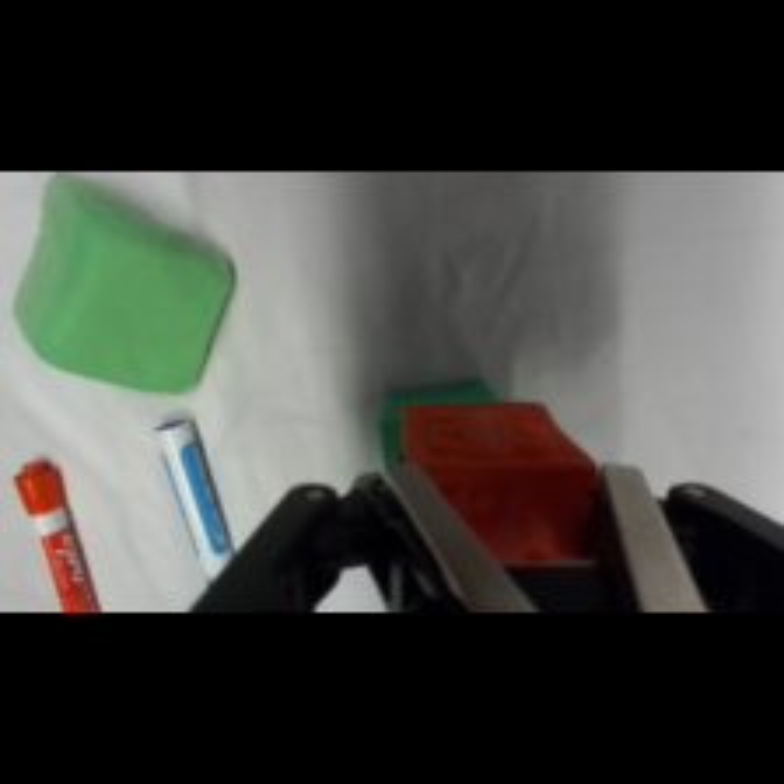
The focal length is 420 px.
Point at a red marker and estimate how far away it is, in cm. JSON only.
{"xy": [40, 484], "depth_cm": 23.8}
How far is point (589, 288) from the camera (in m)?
0.211
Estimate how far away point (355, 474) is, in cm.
23.9
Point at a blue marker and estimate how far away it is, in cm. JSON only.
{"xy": [183, 456], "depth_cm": 22.6}
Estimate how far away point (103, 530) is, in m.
0.254
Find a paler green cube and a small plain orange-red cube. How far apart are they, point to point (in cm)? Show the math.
Paler green cube: at (110, 292), depth ≈ 18.1 cm
Small plain orange-red cube: at (509, 470), depth ≈ 11.3 cm
Gap in the image plane ≈ 16.5 cm
Depth gap = 18.1 - 11.3 = 6.8 cm
Distance = √(gap in the image plane² + depth gap²) = √(16.5² + 6.8²) = 17.8 cm
